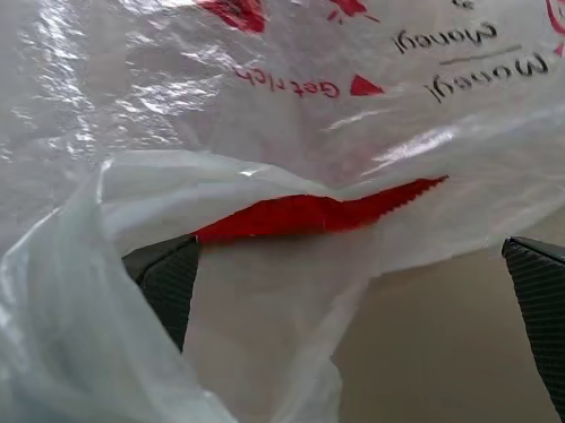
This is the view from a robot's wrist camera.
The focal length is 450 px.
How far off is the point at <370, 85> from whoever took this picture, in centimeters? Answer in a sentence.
In camera coordinates, the point at <370, 85> has a depth of 15.8 centimeters.
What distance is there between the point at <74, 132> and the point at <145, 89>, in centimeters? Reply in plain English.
Straight-line distance, the point at <74, 132> to the point at <145, 89>: 2.6 centimeters.
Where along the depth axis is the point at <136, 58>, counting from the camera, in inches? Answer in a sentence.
The range from the camera to the point at <136, 58> is 6.2 inches.
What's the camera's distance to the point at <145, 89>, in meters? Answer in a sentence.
The point at <145, 89> is at a depth of 0.150 meters.
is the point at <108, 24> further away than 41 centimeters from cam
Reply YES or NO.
NO
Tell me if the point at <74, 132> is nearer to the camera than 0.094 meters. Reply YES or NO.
NO
